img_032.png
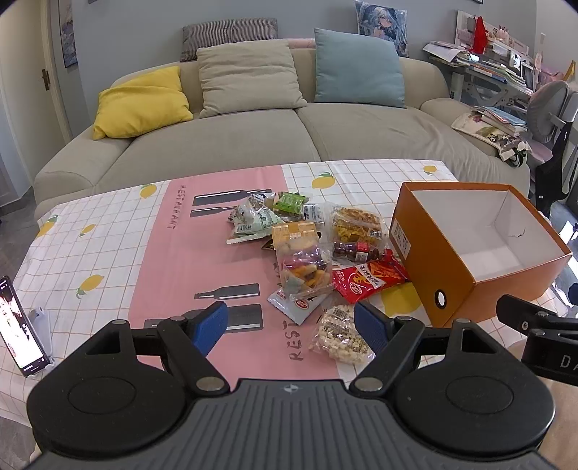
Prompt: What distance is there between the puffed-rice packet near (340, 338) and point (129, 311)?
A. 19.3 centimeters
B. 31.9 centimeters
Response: B

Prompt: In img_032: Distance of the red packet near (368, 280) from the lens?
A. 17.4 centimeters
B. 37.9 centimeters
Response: B

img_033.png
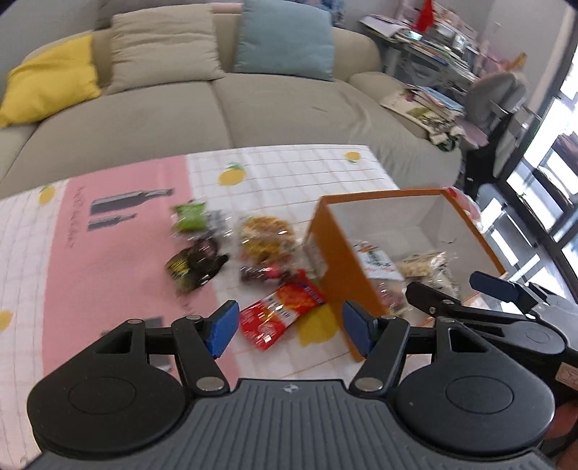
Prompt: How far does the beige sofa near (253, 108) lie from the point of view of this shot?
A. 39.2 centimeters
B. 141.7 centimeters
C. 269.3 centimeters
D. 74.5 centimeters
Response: D

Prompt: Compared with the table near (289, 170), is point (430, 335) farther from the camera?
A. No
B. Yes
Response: A

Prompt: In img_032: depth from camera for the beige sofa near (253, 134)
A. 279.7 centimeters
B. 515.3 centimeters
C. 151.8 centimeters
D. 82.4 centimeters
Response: D

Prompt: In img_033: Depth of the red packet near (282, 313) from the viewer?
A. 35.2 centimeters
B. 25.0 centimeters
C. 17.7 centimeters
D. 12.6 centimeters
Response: A

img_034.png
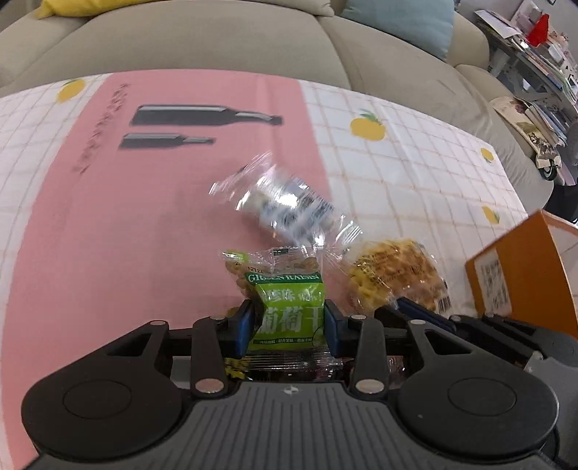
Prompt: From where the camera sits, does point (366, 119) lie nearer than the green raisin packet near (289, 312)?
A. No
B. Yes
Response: A

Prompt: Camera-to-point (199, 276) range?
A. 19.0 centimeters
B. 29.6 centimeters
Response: A

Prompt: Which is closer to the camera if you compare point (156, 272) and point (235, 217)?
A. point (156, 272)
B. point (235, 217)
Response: A

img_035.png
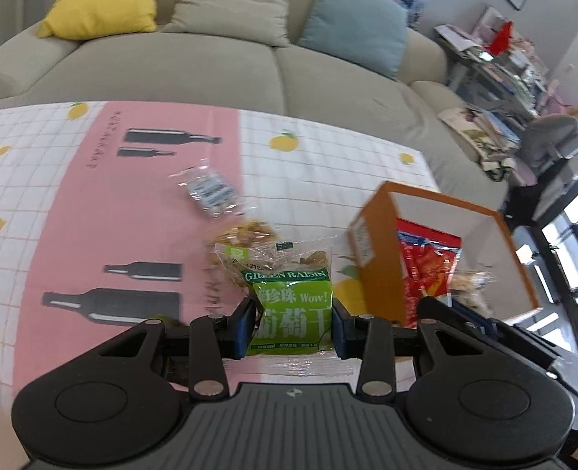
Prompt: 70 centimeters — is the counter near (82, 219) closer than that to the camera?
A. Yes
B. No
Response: A

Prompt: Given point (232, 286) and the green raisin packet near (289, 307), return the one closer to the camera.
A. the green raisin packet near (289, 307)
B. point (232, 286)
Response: A

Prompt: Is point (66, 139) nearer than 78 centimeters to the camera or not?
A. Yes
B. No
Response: A

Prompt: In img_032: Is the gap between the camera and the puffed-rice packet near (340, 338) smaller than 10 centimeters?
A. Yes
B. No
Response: B

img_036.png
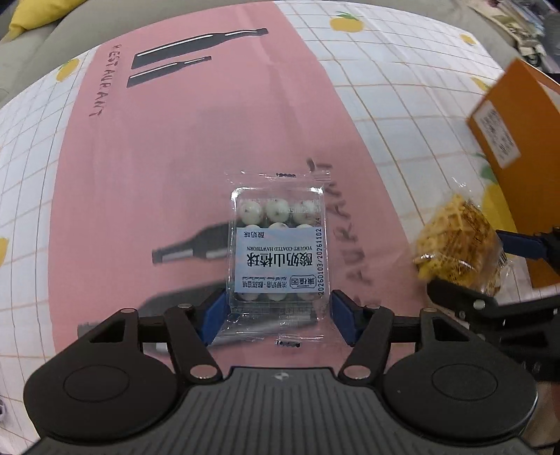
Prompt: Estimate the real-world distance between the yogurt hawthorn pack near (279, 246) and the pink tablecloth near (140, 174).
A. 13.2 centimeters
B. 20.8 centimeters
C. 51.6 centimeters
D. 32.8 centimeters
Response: A

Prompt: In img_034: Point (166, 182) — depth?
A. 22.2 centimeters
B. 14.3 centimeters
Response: A

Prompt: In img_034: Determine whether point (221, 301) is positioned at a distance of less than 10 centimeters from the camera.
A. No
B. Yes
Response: A

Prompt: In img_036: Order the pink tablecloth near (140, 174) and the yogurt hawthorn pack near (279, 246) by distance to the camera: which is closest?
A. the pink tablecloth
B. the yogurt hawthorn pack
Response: B

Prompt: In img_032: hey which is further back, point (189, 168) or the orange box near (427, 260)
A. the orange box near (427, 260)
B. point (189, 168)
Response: B

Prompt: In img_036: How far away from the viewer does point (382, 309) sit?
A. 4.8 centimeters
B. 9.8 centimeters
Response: B

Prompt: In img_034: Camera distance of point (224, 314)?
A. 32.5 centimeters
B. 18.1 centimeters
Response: B

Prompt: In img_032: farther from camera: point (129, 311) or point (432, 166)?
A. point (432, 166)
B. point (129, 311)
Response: A

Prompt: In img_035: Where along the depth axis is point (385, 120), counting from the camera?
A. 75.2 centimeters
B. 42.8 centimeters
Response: A

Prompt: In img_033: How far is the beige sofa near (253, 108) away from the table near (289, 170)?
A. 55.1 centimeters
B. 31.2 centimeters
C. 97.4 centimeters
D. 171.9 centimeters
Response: B

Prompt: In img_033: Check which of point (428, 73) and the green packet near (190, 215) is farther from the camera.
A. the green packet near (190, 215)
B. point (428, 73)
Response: B

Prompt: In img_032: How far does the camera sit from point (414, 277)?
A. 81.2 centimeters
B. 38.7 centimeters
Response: B

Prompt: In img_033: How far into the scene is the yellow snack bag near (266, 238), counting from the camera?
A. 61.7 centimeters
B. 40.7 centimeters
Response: B

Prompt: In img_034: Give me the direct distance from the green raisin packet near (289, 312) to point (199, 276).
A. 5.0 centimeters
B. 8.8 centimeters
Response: B

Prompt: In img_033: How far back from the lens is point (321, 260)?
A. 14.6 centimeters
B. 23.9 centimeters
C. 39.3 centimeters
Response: C

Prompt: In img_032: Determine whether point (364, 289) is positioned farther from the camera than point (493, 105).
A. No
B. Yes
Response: A

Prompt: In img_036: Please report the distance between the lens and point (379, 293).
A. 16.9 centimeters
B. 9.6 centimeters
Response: A

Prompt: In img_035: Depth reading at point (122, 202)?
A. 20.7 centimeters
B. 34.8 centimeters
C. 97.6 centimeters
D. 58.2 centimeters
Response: B

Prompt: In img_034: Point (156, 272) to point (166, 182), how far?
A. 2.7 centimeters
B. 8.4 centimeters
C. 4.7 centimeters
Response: B

